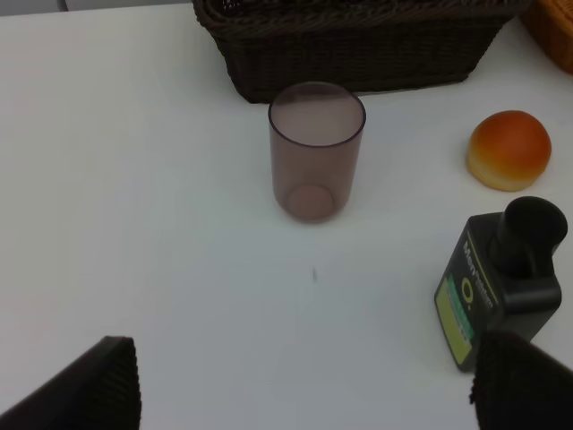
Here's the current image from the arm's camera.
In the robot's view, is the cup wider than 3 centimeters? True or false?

True

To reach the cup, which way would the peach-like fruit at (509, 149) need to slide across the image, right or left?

left

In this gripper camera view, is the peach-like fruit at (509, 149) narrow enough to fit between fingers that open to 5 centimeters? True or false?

False

